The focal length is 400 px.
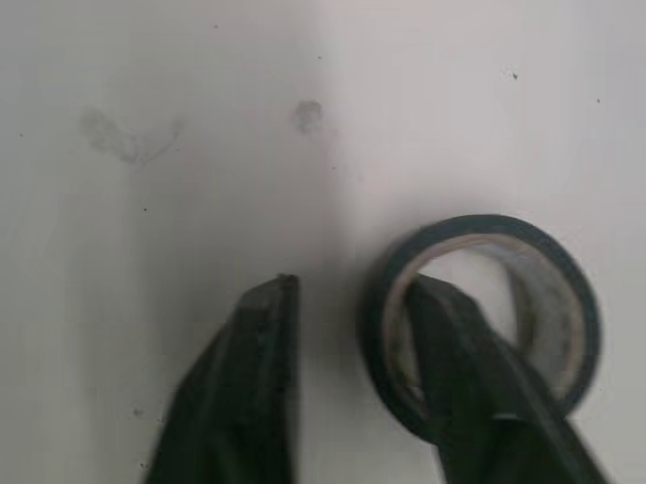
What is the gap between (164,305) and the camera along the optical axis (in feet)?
0.312

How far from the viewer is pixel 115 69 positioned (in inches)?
3.86

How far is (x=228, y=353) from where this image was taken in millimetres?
65

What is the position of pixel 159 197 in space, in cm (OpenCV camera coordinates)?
(-4.0, -1.1, 9.7)

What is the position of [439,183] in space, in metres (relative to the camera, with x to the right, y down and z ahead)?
(0.030, -0.015, 0.101)

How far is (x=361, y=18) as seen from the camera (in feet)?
0.334

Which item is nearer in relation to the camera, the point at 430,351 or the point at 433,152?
the point at 430,351

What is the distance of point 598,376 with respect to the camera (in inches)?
3.94

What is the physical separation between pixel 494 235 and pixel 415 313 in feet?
0.083

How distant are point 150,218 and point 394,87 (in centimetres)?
7.0

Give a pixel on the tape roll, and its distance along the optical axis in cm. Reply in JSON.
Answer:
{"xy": [485, 228], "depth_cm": 8.9}

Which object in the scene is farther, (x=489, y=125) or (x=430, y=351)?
(x=489, y=125)

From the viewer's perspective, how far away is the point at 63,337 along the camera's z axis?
9.4cm

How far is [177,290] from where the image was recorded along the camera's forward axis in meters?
0.095

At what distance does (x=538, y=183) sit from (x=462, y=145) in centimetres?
2.2

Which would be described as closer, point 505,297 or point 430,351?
point 430,351

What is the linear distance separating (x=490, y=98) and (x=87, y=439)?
0.429 ft

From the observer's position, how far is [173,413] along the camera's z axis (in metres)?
0.060
